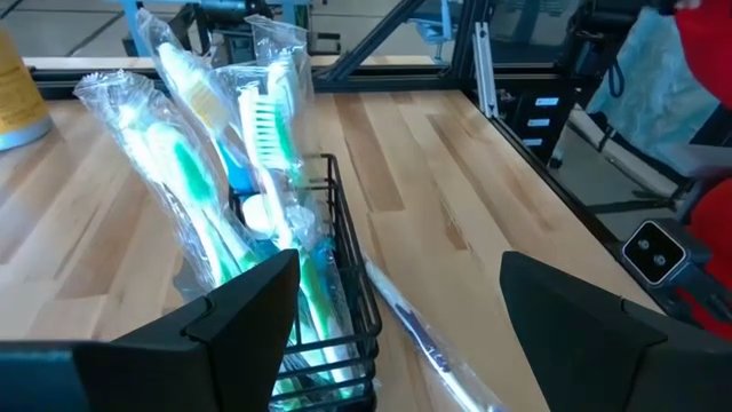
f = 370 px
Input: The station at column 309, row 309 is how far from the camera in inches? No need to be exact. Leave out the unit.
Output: 7
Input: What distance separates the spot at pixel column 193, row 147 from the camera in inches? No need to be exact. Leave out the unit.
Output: 5
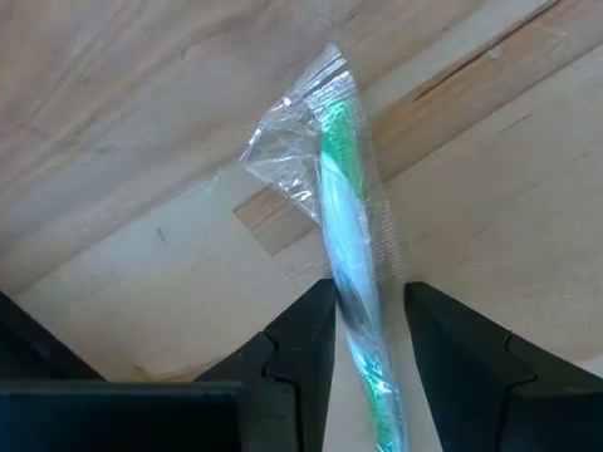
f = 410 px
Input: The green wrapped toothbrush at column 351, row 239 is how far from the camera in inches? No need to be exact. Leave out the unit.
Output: 4
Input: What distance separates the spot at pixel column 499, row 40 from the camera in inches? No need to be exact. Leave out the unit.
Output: 3
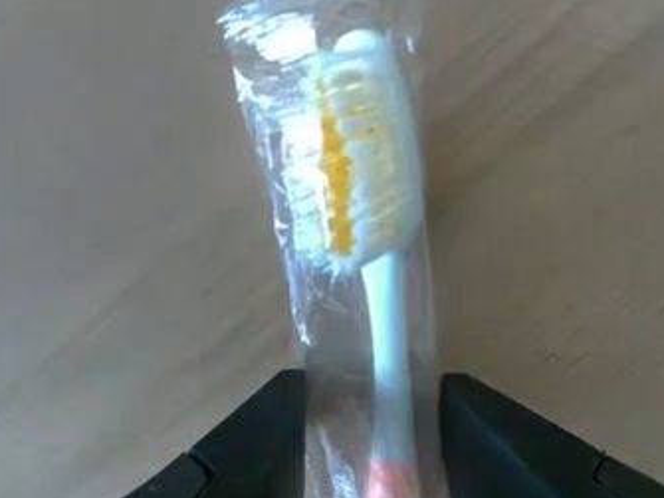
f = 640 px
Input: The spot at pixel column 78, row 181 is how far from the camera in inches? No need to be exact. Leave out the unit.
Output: 4
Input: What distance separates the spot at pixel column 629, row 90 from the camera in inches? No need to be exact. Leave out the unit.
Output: 4
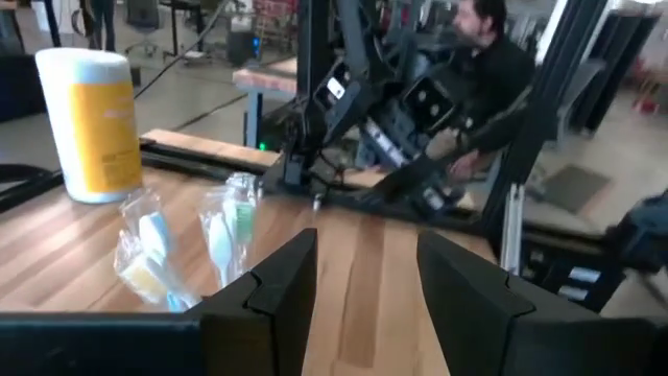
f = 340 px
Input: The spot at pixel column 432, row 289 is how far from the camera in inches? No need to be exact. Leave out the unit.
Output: 4
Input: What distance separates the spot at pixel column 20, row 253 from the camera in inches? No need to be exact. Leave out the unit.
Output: 17
